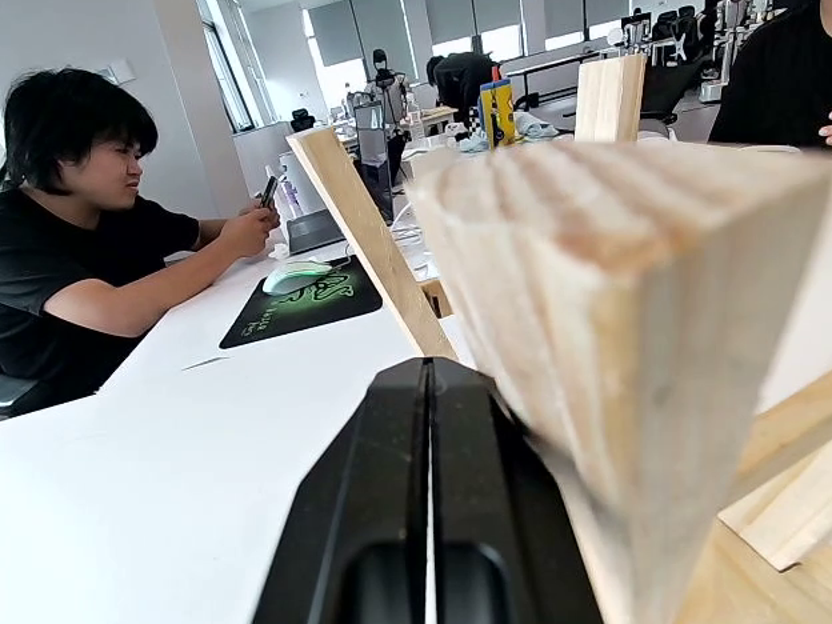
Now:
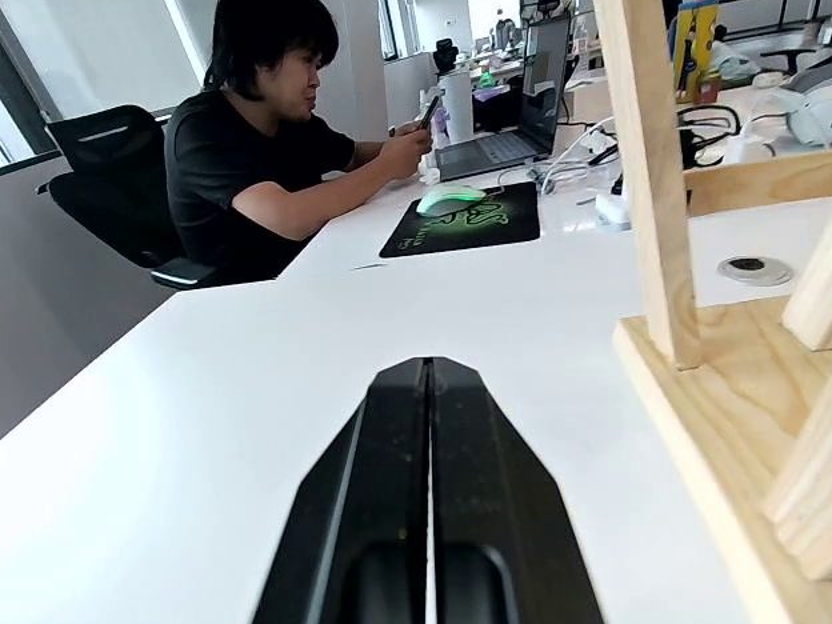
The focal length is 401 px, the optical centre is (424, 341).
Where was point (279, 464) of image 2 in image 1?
out of view
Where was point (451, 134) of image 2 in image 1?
[302, 204]
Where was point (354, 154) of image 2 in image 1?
[199, 232]
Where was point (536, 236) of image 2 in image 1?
[379, 306]
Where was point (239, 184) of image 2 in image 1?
[51, 287]
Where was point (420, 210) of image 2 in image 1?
[266, 289]
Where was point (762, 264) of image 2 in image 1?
hidden
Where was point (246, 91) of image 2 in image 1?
[50, 187]
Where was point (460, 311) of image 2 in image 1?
[299, 402]
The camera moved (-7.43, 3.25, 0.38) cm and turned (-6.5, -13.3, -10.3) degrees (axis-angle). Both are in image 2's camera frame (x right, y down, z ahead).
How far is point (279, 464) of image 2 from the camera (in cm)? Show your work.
Same point in image 1: out of view, so can't triangulate
Depth by eye ≈ 30.7 cm
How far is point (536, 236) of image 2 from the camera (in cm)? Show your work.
Same point in image 1: (379, 306)
Lens distortion: small
Corrected for the turn = (379, 306) rotated by (6.5, 13.3, 10.3) degrees = (483, 260)
Parallax in x = 483 - 536 = -53 px
Pixels from centre = 483 - 424 = 59 px
Depth = (focal length · move right - pixels from centre · move ahead) / parallax = (401 · (-7.43) - 59 · 0.38) / (-53) = (-2979.43 - 22.42) / (-53) = -3001.85 / (-53) = 56.6 cm
